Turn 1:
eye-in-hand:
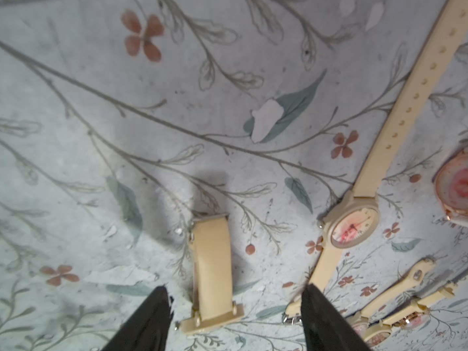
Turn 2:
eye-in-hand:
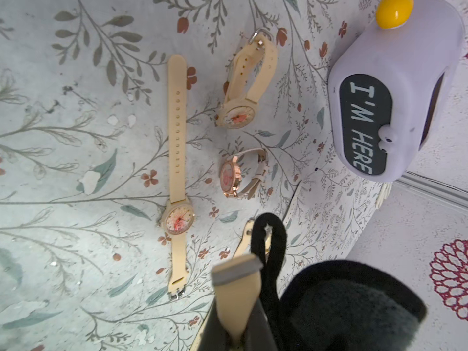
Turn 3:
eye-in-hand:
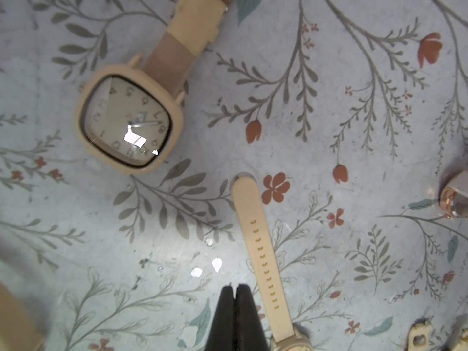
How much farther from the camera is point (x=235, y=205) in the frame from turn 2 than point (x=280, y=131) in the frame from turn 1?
16.5 cm
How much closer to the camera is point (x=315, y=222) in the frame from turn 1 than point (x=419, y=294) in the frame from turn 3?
4.5 cm
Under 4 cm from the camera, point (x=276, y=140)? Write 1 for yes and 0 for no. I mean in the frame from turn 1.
0
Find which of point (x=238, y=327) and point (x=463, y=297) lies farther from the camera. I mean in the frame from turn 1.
point (x=463, y=297)
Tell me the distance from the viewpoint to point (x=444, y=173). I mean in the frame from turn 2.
58.5 cm
